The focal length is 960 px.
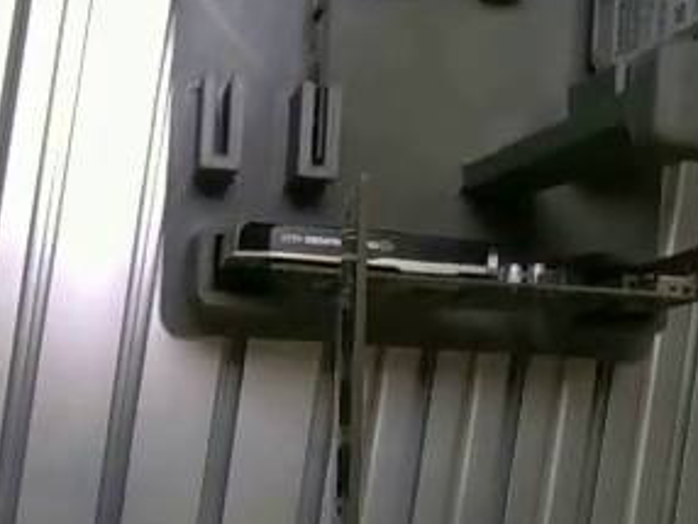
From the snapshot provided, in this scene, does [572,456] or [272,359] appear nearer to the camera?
[272,359]

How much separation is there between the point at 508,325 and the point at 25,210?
19.2cm

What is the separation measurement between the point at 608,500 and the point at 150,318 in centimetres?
20.9

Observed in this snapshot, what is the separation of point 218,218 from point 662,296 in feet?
0.53

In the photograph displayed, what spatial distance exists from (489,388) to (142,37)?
0.20 m

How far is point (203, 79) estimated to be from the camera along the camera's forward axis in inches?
13.94

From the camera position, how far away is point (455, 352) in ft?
1.31

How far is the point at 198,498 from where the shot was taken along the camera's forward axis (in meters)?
0.36

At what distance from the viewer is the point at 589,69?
0.42m

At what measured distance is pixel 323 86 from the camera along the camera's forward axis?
364 millimetres

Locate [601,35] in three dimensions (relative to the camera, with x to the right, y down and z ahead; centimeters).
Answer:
(9.8, -8.8, 40.3)

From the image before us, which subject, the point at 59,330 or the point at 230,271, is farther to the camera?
the point at 59,330

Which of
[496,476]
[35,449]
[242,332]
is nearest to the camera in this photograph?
[35,449]

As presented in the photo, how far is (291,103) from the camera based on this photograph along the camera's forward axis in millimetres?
376

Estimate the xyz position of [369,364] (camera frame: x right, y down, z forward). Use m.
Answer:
(0.008, 0.042, 0.389)

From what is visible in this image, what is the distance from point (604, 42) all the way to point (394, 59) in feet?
0.27

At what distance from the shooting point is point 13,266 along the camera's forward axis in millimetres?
352

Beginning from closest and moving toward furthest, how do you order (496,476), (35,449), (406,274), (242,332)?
(406,274), (35,449), (242,332), (496,476)

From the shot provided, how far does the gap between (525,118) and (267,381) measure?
15.0 centimetres

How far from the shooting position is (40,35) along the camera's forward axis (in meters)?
0.36

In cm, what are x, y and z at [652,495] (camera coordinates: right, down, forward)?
(13.0, 10.1, 41.6)

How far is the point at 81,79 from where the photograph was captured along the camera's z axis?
0.37m

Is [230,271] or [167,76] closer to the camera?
[230,271]
